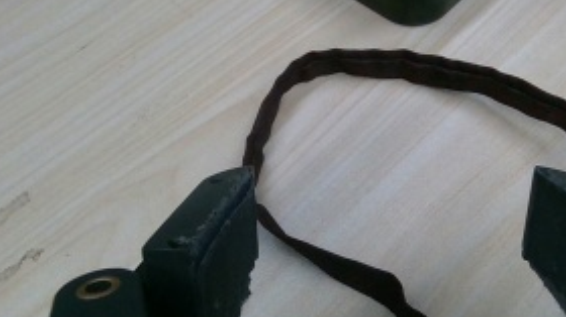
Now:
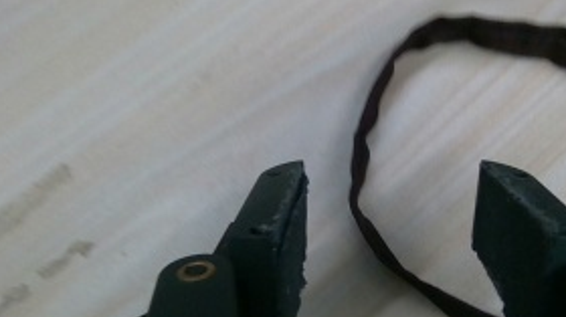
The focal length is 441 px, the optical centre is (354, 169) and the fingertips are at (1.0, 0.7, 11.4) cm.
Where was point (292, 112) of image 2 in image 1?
[206, 135]
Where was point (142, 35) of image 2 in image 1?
[95, 93]
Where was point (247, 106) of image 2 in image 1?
[173, 135]
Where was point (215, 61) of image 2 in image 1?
[150, 105]
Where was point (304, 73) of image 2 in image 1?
[216, 107]
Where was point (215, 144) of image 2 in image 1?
[146, 166]
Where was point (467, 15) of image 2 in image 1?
[331, 49]
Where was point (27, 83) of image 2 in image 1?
[1, 136]
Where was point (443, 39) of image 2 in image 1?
[323, 72]
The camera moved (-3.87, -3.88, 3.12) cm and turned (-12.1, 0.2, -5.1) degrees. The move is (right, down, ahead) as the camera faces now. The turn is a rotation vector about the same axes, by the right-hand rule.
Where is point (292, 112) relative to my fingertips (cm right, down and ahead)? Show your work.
In image 1: (206, 135)
Lens distortion: small
Corrected for the turn = (206, 135) rotated by (12.1, -0.2, 5.1) degrees = (206, 24)
Disparity in y = 24 − 112 = -88 px
Pixels from centre = 24 − 169 = -145 px
Depth = (focal length × move down − pixels from centre × move ahead) / disparity = (441 × (-3.88) − (-145) × 3.12) / (-88) = (-1711.08 − (-452.4)) / (-88) = -1258.68 / (-88) = 14.3 cm
Right of the camera = (x − centre x) × depth / focal length = (292 − 354) × 14.3 / 441 = -2.0 cm
Down from the camera = (y − centre y) × depth / focal length = (112 − 169) × 14.3 / 441 = -1.8 cm
From the fingertips = (right, down, depth) − fingertips = (-2.0, -1.8, 14.3) − (1.0, 0.7, 11.4) = (-3.0, -2.5, 2.9) cm
Would closing now pinch that exact spot? no
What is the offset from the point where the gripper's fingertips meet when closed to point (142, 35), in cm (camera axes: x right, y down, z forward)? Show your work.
In image 1: (95, 93)
Lens distortion: small
Corrected for the turn = (95, 93) rotated by (12.1, -0.2, 5.1) degrees = (88, -33)
Disparity in y = -33 − 35 = -68 px
Pixels from centre = -33 − 169 = -202 px
Depth = (focal length × move down − pixels from centre × move ahead) / disparity = (441 × (-3.88) − (-202) × 3.12) / (-68) = (-1711.08 − (-630.24)) / (-68) = -1080.84 / (-68) = 15.9 cm
Right of the camera = (x − centre x) × depth / focal length = (142 − 354) × 15.9 / 441 = -7.6 cm
Down from the camera = (y − centre y) × depth / focal length = (35 − 169) × 15.9 / 441 = -4.8 cm
From the fingertips = (right, down, depth) − fingertips = (-7.6, -4.8, 15.9) − (1.0, 0.7, 11.4) = (-8.6, -5.5, 4.5) cm
Would closing now pinch that exact spot? no
